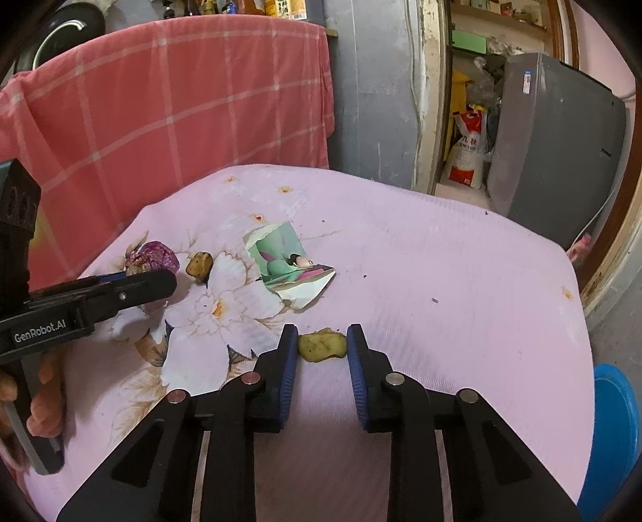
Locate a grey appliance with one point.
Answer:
(557, 136)

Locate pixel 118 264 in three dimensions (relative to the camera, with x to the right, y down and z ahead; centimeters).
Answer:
(-18.1, -0.4, 16.9)

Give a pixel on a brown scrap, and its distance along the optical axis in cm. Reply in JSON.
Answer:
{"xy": [199, 264], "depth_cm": 15.8}

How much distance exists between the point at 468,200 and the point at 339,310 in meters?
1.309

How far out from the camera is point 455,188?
1.203m

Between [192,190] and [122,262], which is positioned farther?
[192,190]

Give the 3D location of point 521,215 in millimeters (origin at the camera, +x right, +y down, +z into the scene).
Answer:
(836, -219, 744)

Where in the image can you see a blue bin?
(614, 433)

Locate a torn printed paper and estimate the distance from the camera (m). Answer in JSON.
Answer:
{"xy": [289, 264], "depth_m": 0.160}

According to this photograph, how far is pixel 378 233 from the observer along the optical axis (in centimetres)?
17.9

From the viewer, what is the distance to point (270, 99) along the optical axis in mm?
339

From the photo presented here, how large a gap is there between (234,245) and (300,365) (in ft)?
0.361

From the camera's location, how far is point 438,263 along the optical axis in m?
0.148

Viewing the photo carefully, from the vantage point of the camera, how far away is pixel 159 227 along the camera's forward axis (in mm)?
196

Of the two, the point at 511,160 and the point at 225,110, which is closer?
the point at 225,110

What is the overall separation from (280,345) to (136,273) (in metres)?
0.106

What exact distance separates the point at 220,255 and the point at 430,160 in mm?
575

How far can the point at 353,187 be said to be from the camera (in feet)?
0.763

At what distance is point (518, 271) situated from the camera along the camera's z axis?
134mm

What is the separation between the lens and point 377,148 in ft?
1.892

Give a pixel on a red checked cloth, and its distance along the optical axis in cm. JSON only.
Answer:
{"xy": [180, 105], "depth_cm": 22.0}

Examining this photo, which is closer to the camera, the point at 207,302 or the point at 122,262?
the point at 207,302
